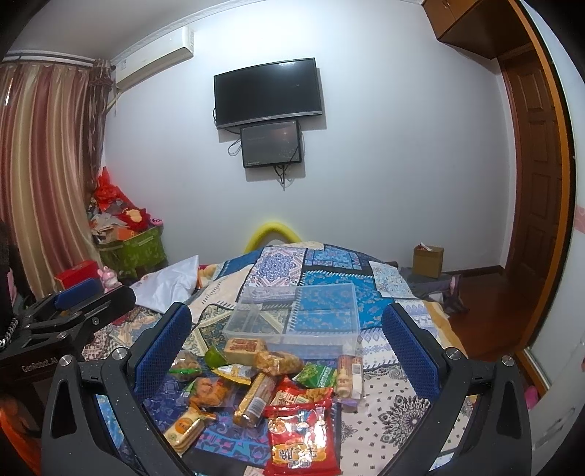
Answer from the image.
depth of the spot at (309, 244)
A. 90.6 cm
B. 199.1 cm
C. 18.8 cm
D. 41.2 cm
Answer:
A
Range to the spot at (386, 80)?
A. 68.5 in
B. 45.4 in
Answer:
B
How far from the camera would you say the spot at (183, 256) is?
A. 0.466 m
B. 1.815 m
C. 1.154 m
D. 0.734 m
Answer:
B
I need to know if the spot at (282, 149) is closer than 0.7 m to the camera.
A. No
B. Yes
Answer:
A
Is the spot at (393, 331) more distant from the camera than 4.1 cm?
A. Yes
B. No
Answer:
A
